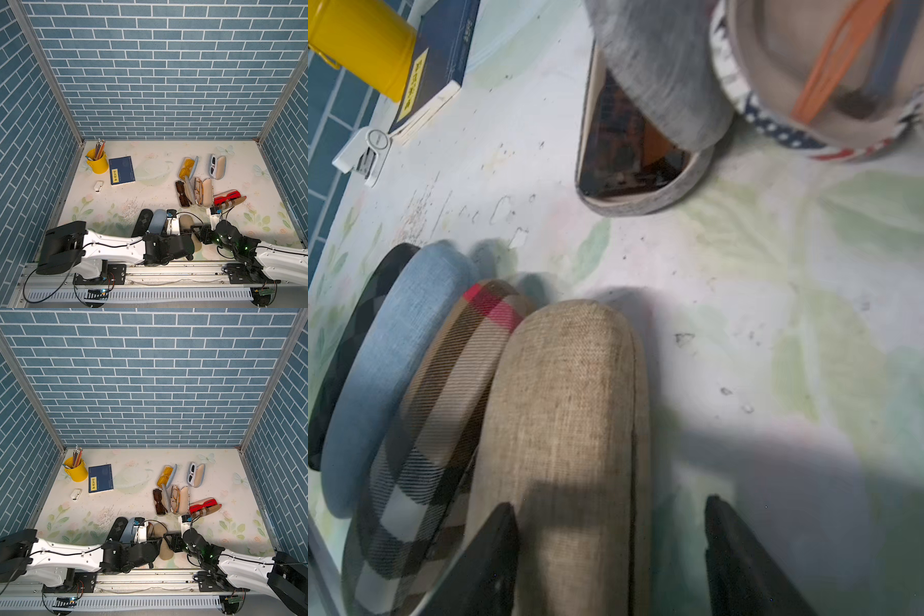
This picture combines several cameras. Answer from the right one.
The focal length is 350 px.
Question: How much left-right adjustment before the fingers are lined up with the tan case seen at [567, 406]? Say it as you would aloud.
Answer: Left: fourteen millimetres

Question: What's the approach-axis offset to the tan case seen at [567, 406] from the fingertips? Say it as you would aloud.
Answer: Twenty millimetres

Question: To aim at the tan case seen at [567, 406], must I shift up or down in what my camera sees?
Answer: Up

